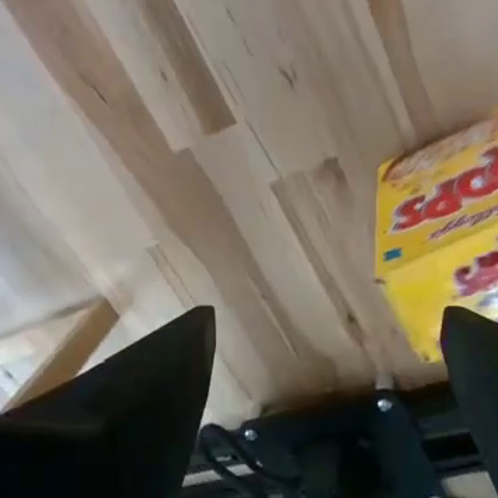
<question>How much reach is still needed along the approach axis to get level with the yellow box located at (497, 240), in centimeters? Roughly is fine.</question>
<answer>About 4 cm.</answer>
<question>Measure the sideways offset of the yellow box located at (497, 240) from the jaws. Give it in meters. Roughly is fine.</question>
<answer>It comes to 0.05 m to the right.</answer>
